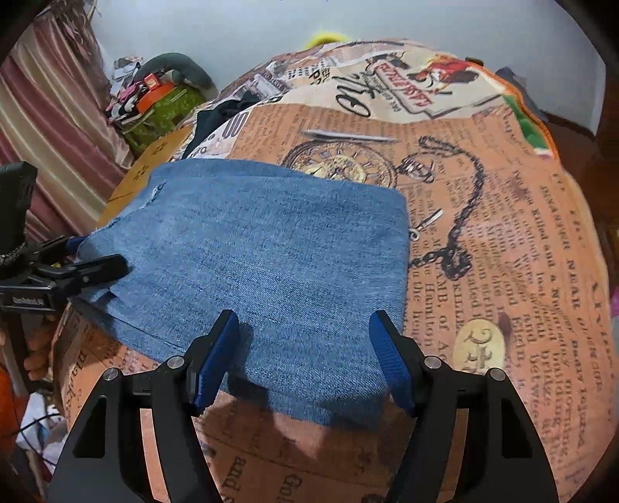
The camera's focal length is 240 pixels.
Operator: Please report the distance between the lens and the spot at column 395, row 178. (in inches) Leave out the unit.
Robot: 8.9
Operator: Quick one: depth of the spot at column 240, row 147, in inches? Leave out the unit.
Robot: 11.8
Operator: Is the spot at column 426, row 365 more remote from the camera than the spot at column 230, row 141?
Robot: no
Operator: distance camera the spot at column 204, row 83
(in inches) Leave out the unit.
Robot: 50.4
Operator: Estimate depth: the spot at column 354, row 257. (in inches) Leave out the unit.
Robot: 5.9
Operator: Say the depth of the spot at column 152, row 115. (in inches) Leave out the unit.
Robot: 45.2
